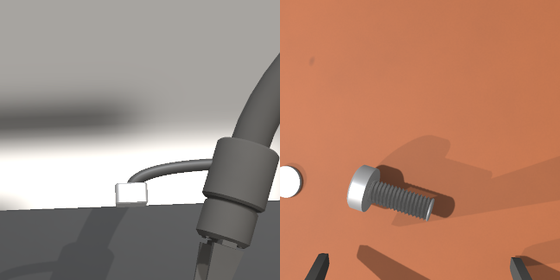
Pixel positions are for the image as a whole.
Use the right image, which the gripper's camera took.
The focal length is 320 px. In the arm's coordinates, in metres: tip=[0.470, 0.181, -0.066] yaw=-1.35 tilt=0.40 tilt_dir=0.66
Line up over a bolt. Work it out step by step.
Bolt: at (385, 195)
Going straight down, the gripper lands at: (422, 252)
Gap right in the image: about -0.015 m
Gap up in the image: about 0.032 m
Image right, in the arm's axes = (cos(yaw), sin(yaw)) = (cos(-1.35), sin(-1.35)) = (0.219, -0.976)
Image up, in the arm's axes = (-sin(yaw), cos(yaw)) = (0.976, 0.219)
Move = gap right * image right + gap up * image up = -0.015 * (0.219, -0.976) + 0.032 * (0.976, 0.219) = (0.028, 0.022) m
Target = tip + move = (0.470, 0.181) + (0.028, 0.022) = (0.498, 0.203) m
Distance to move = sqrt(0.028^2 + 0.022^2) = 0.036 m
Lined up before the move (within 0.02 m)? 0.036 >= 0.02, so no
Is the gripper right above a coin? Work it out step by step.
Coin: at (286, 181)
Going straight down, the gripper lands at: (422, 252)
Gap right in the image: about -0.078 m
Gap up in the image: about 0.034 m
Image right, in the arm's axes = (cos(yaw), sin(yaw)) = (cos(-1.35), sin(-1.35)) = (0.219, -0.976)
Image up, in the arm's axes = (-sin(yaw), cos(yaw)) = (0.976, 0.219)
Move = gap right * image right + gap up * image up = -0.078 * (0.219, -0.976) + 0.034 * (0.976, 0.219) = (0.016, 0.084) m
Target = tip + move = (0.470, 0.181) + (0.016, 0.084) = (0.486, 0.265) m
Distance to move = sqrt(0.016^2 + 0.084^2) = 0.086 m
Lined up (within 0.02 m)? 0.086 >= 0.02, so no
